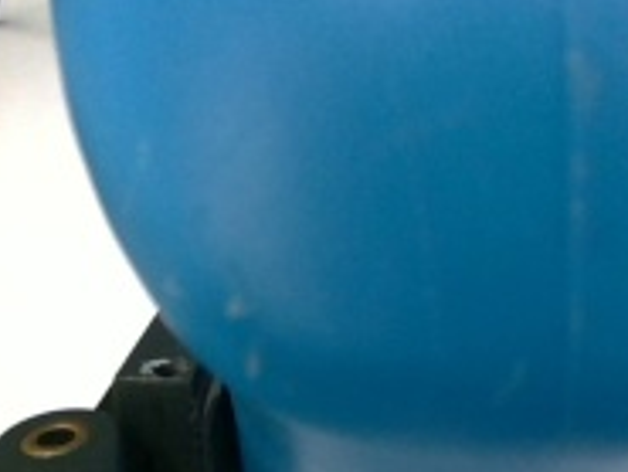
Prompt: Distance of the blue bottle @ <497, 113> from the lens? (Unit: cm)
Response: 4.2 cm.

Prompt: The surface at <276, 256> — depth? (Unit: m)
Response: Roughly 0.047 m.

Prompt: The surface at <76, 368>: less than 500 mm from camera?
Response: yes

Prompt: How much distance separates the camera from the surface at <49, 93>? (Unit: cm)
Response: About 39.0 cm.

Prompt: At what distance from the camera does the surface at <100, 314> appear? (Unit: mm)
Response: Close to 266 mm.

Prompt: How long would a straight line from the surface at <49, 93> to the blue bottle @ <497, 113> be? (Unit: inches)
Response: Around 15.1 in, point to point.

